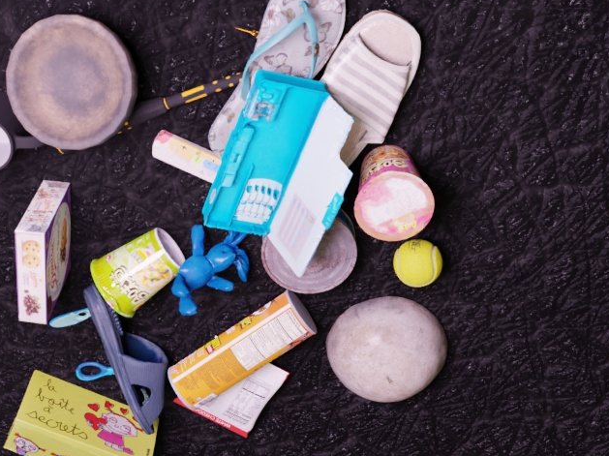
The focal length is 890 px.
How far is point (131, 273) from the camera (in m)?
1.201
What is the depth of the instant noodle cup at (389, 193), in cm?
113.8
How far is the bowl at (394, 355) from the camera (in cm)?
130.2
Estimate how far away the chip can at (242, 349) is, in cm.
129.6
